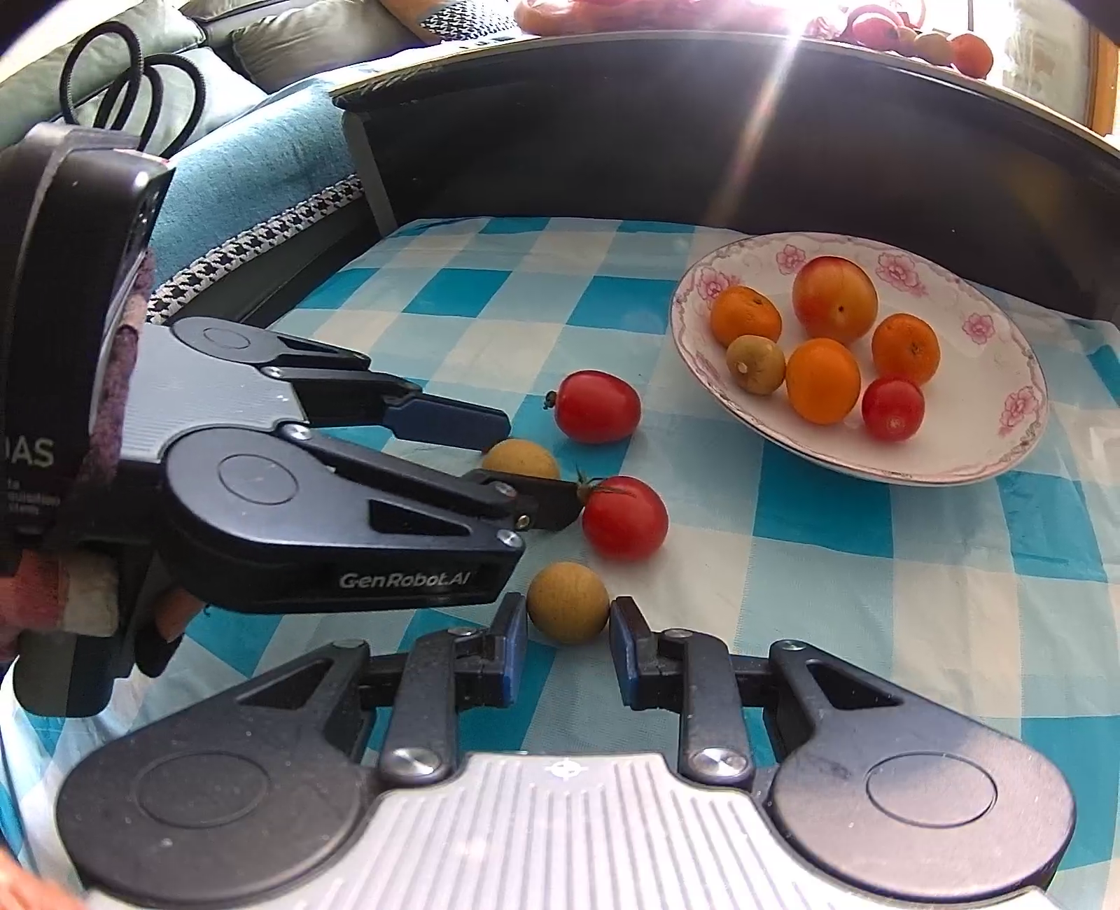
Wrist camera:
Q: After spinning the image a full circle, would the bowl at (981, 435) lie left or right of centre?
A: right
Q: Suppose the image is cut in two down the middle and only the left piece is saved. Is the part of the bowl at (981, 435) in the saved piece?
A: no
